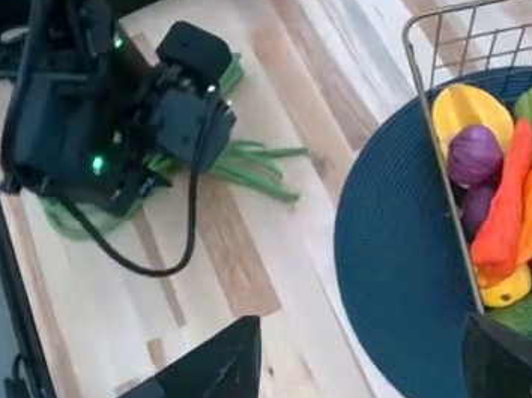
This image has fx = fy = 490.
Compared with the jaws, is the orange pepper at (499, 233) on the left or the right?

Right.

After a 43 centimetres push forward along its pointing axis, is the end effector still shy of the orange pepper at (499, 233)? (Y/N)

N.

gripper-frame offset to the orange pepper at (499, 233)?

Right 12.3 centimetres, down 5.5 centimetres, forward 24.4 centimetres.

